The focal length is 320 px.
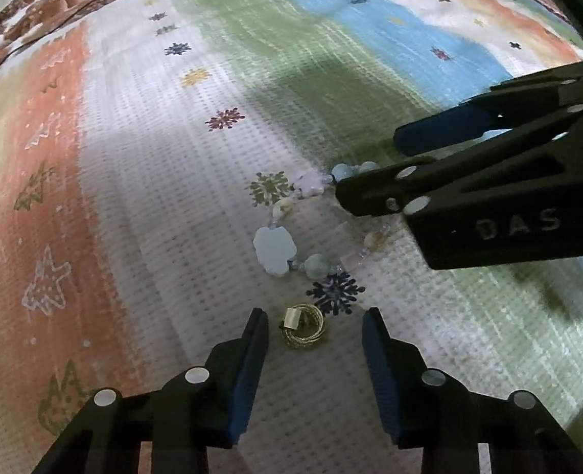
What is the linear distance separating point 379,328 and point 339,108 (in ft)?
0.45

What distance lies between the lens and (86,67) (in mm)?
222

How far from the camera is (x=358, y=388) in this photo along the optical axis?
4.23 inches

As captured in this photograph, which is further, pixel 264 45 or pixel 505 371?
pixel 264 45

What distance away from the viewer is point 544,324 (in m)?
0.11

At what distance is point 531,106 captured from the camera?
101 mm

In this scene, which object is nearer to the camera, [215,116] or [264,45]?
[215,116]

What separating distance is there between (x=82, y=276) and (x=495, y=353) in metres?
0.20

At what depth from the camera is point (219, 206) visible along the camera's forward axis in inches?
5.77

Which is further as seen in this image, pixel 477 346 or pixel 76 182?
pixel 76 182

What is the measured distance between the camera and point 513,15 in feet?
1.04

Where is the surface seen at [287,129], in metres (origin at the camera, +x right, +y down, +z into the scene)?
(-0.003, -0.060, 0.170)

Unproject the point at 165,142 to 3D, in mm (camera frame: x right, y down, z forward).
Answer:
(-74, -55, 168)

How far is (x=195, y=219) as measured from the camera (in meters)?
0.14

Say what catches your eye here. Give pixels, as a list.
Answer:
- gold ring (302,328)
- pastel bead bracelet (276,249)

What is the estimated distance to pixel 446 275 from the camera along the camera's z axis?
128 mm

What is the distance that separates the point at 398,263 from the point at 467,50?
241 mm

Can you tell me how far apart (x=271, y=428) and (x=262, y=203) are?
9.8 centimetres
